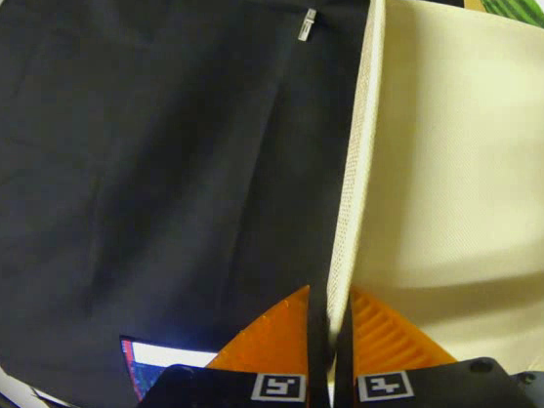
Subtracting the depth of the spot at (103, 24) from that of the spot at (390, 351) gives -576 millimeters.
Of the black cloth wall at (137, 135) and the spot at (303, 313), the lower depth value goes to the spot at (303, 313).
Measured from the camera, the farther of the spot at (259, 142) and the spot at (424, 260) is the spot at (259, 142).
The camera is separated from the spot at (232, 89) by 742 millimeters.
